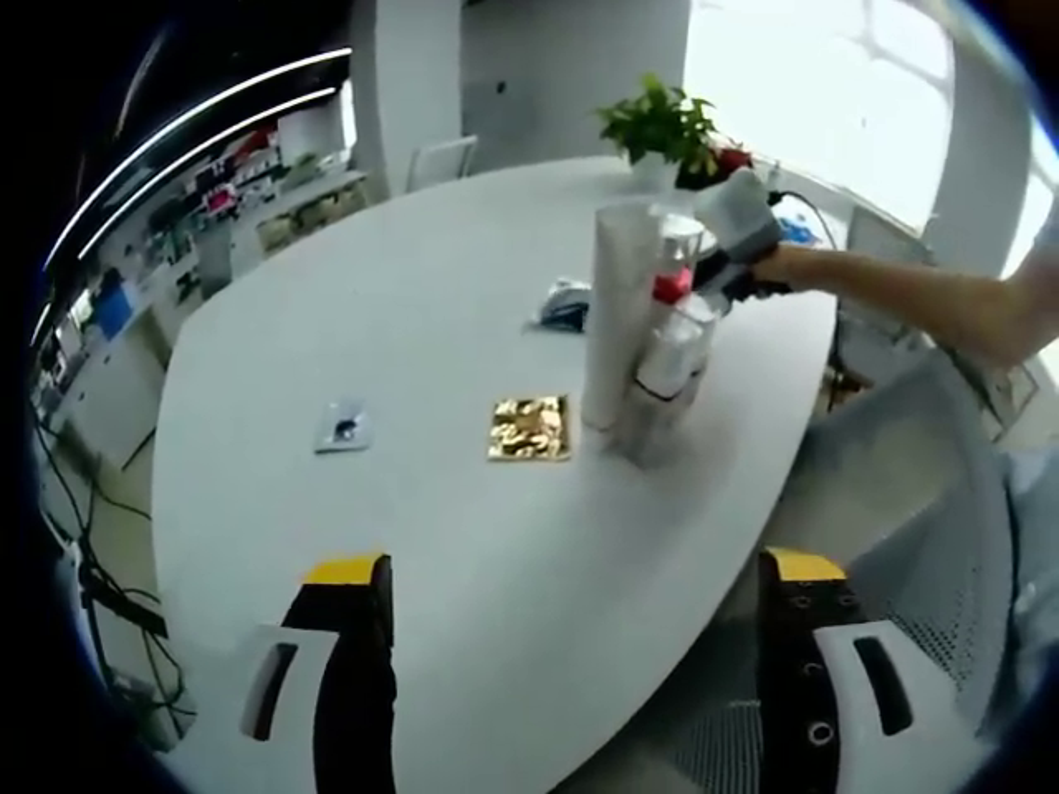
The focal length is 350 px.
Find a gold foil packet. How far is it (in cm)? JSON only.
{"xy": [530, 427], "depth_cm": 28.5}
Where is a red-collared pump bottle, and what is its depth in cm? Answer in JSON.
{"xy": [670, 285], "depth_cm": 20.0}
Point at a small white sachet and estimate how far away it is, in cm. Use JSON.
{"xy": [341, 427], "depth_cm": 28.0}
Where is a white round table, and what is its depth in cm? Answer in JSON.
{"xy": [414, 265], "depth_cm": 49.3}
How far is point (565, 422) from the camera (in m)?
0.29
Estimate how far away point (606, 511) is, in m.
0.24
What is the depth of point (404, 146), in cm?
179.3
